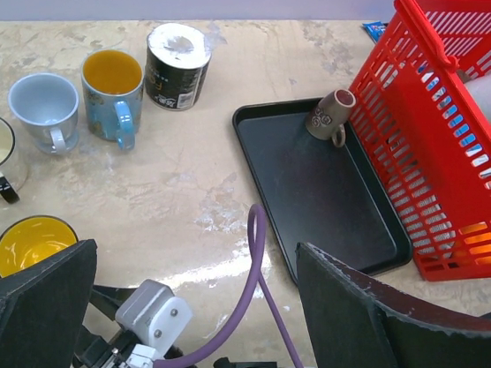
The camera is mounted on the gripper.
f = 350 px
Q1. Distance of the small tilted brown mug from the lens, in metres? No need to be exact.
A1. Around 0.61 m.

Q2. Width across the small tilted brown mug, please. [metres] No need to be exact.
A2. Something like 0.06 m.

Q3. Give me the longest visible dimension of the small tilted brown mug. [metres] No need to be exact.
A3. I'd put the small tilted brown mug at 0.10 m.

